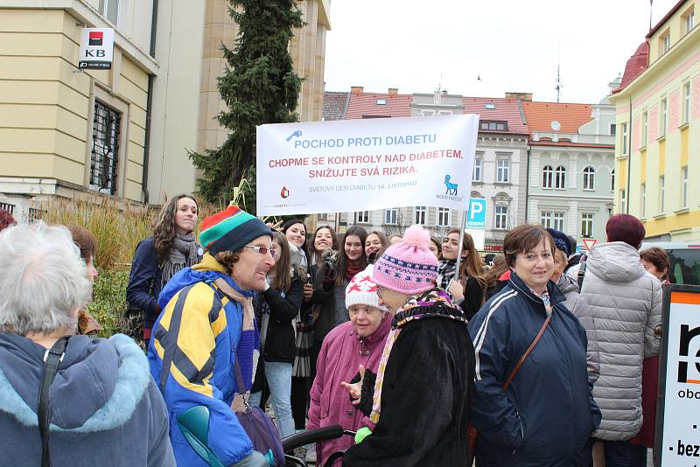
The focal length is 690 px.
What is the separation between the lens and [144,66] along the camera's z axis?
723 inches

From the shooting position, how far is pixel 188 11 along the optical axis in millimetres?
20062

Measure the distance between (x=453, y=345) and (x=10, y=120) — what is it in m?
13.4

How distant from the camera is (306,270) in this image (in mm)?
6453

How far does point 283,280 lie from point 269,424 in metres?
2.80

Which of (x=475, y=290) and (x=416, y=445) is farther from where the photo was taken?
(x=475, y=290)

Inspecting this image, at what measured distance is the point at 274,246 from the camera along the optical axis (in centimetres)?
565

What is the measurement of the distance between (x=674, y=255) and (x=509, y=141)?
4889 cm

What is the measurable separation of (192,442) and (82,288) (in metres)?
0.93

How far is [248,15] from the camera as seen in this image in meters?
16.5

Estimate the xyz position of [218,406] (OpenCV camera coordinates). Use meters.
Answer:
(-0.50, 0.66, 2.63)

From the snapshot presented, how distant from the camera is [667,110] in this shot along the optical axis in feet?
107

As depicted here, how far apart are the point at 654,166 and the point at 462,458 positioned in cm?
3462

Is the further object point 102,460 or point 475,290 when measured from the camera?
point 475,290

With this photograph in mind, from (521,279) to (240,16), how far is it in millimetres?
14559

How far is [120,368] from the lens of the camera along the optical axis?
1.89 meters

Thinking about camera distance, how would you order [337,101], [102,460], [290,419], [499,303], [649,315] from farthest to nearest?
[337,101] → [290,419] → [649,315] → [499,303] → [102,460]

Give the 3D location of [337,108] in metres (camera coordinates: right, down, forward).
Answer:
(-1.21, -11.92, 66.12)

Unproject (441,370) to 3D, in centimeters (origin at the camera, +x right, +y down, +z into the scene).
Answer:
(36, 54, 275)

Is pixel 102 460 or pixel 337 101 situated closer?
pixel 102 460

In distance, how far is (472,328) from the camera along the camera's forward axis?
3525 millimetres

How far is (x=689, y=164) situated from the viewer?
29562mm

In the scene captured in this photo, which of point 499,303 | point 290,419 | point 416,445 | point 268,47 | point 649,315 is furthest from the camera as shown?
point 268,47
